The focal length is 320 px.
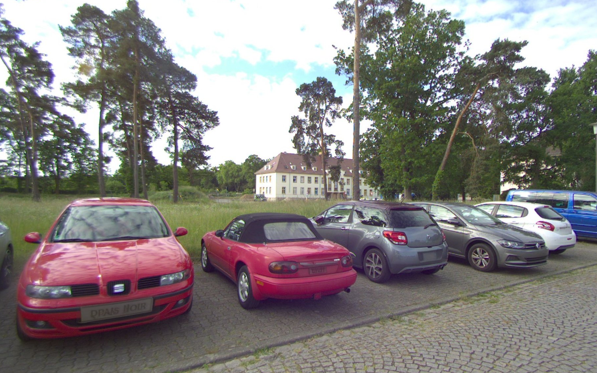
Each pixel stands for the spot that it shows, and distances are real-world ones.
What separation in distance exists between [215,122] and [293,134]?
566 inches

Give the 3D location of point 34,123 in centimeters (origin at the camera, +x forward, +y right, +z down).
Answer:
(4629, -3661, -839)

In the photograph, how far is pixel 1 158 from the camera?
76.9 metres

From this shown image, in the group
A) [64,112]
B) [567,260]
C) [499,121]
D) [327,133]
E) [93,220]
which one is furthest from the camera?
[327,133]

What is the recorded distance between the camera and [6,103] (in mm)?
75450

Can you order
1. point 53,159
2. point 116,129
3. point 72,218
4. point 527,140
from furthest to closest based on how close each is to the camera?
1. point 53,159
2. point 116,129
3. point 527,140
4. point 72,218

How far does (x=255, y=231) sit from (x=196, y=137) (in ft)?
150

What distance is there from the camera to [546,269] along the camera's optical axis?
7017 millimetres

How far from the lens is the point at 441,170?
41.5m

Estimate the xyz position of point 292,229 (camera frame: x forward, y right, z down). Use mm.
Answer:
(5390, -90, 687)

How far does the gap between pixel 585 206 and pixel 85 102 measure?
43.1m

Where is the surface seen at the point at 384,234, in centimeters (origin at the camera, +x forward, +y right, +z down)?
(584, 156, 85)

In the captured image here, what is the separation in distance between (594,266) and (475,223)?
3.35m

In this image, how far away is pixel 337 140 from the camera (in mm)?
55921

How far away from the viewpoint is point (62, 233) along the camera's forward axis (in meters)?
4.94

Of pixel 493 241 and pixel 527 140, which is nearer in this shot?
pixel 493 241

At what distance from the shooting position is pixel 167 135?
4247 centimetres

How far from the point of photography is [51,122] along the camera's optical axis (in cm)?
4594

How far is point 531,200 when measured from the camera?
9.50m

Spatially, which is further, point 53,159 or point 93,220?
point 53,159

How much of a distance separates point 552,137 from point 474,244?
55831mm

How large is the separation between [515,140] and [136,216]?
55090 mm
